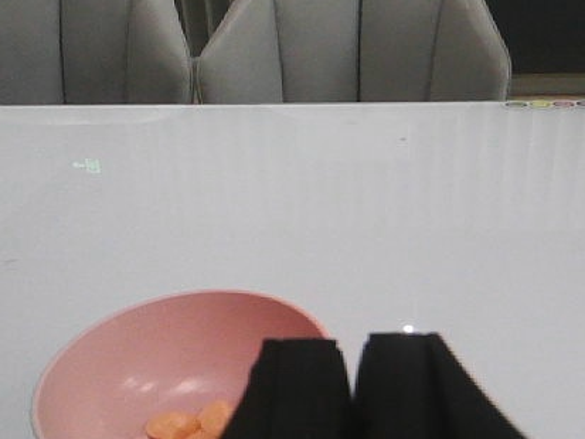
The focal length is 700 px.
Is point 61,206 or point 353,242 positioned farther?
point 61,206

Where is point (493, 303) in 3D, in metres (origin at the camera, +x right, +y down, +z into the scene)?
(0.135, 0.057, 0.463)

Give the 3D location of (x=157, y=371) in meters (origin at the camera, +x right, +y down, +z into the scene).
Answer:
(-0.069, 0.079, 0.370)

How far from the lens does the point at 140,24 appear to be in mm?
1137

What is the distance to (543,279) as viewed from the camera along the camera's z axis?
487 mm

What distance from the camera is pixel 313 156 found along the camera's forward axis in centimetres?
72.0

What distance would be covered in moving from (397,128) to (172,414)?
0.500 meters

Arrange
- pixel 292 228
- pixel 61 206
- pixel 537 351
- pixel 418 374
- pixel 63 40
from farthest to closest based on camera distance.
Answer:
pixel 63 40 → pixel 61 206 → pixel 292 228 → pixel 537 351 → pixel 418 374

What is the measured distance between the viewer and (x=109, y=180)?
690 millimetres

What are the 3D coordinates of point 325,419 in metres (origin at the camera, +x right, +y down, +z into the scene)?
(0.004, 0.026, 0.090)

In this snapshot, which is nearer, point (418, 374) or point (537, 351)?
point (418, 374)

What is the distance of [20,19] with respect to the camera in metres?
1.209

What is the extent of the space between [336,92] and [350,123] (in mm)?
379

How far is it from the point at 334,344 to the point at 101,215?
1.762 feet

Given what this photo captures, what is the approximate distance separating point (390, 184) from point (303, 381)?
21.82 inches

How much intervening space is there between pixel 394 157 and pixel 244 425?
2.068 ft

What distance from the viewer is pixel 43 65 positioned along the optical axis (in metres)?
1.229

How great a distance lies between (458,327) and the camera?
440 mm

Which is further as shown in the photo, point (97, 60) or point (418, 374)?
point (97, 60)

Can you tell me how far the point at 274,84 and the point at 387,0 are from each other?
0.230m

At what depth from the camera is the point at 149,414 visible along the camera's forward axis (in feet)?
1.212

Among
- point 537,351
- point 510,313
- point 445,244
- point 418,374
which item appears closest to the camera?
point 418,374

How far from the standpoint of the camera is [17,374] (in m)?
0.425
